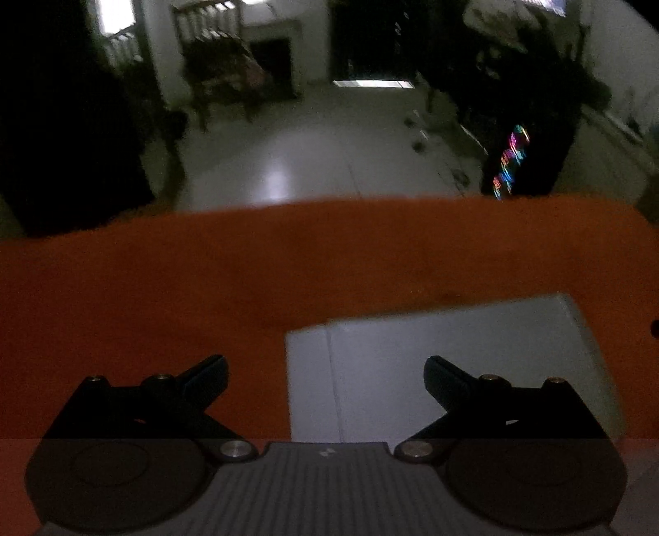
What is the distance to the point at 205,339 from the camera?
34.2cm

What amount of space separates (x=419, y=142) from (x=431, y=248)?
4.258ft

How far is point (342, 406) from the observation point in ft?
0.968

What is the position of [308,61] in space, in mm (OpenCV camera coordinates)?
(-149, -1955, 2132)

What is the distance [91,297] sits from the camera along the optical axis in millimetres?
371

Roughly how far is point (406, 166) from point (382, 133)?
1.314ft

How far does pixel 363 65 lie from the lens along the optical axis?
2204 millimetres

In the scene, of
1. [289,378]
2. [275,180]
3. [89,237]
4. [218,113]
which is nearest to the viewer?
[289,378]

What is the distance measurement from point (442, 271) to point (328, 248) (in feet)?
0.520

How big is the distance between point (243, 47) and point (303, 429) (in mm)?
2027

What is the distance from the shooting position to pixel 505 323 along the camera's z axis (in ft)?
1.132

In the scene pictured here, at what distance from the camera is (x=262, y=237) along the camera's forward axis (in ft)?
1.403

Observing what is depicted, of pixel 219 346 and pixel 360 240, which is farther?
pixel 360 240

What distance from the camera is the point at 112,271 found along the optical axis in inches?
15.75

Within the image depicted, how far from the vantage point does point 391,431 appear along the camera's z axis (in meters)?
0.276

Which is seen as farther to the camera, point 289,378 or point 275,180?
point 275,180

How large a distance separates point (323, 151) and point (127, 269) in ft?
4.245

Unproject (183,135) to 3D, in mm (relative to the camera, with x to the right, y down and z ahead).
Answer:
(-978, -1053, 1772)

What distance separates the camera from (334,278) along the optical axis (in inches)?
15.44

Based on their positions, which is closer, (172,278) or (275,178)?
(172,278)

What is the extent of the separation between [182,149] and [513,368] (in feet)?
6.497

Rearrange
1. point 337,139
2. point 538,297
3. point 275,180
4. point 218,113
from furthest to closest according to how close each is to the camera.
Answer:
point 218,113 > point 337,139 > point 275,180 > point 538,297

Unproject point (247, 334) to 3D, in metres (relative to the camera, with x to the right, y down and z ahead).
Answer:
(-0.090, 0.053, 0.348)
